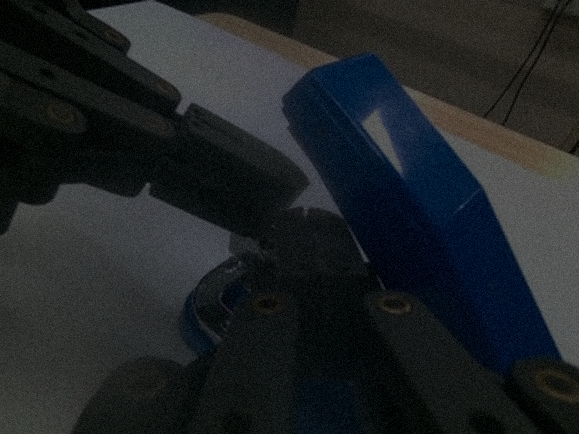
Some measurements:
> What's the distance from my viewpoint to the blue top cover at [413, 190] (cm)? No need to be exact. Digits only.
7
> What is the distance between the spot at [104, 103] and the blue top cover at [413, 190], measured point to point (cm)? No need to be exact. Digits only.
7
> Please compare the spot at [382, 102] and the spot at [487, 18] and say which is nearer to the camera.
spot at [382, 102]
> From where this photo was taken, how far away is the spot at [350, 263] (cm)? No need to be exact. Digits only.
7
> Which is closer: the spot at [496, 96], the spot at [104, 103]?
spot at [104, 103]
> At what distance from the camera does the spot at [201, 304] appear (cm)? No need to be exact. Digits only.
13
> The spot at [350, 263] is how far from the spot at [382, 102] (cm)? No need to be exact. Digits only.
3
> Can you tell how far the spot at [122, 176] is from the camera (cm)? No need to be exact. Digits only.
9
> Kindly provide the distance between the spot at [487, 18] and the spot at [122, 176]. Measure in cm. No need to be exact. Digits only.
133
